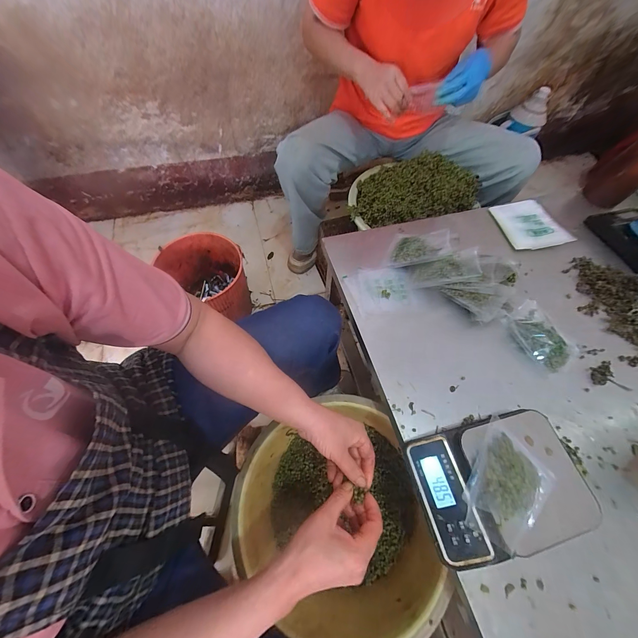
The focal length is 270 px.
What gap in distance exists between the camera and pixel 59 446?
0.651 feet

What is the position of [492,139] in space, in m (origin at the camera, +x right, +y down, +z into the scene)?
(0.516, -0.535, 0.806)

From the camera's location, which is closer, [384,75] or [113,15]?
[384,75]

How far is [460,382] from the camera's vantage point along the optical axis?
47.3 centimetres

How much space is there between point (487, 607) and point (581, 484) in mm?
195

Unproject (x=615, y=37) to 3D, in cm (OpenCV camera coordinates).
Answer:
(140.6, -133.2, 128.4)

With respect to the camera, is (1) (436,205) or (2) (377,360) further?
(1) (436,205)

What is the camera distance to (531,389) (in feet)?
1.563

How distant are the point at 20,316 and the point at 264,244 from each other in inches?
42.97

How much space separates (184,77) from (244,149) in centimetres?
30.6

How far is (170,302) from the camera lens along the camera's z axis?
0.315m

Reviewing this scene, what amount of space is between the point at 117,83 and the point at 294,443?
126.0 centimetres

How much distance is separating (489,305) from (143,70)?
1.250m

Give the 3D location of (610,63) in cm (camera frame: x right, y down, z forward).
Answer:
(146.2, -127.8, 135.8)

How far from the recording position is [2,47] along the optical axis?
778mm

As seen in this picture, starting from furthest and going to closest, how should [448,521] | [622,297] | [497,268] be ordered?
[622,297] > [497,268] > [448,521]

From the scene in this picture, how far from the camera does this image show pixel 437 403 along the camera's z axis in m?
0.450

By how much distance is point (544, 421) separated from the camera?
1.305 ft

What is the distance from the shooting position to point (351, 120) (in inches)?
36.04

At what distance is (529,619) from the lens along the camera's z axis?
333 millimetres

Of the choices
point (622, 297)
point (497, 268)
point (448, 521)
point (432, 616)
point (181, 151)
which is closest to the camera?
point (448, 521)

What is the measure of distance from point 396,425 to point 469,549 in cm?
16.4

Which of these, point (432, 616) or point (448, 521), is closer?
point (448, 521)
